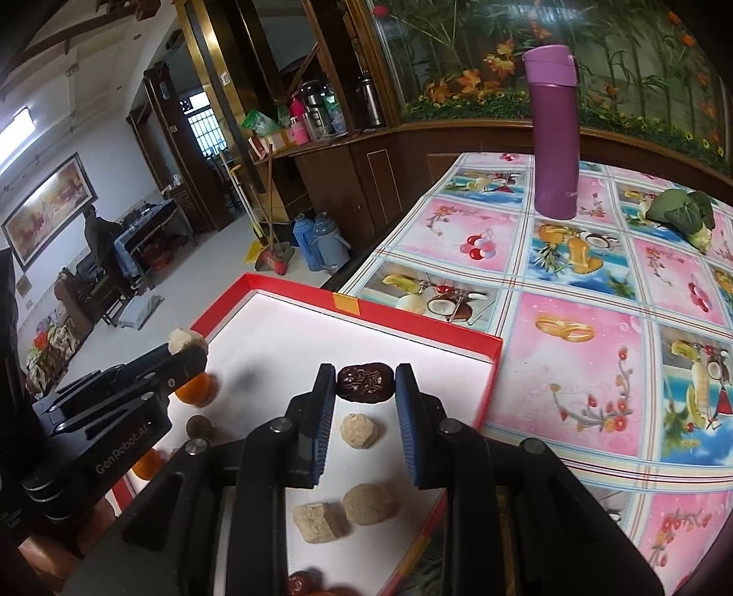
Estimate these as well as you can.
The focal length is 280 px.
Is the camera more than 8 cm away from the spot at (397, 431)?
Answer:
yes
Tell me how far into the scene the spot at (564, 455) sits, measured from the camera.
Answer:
4.8 in
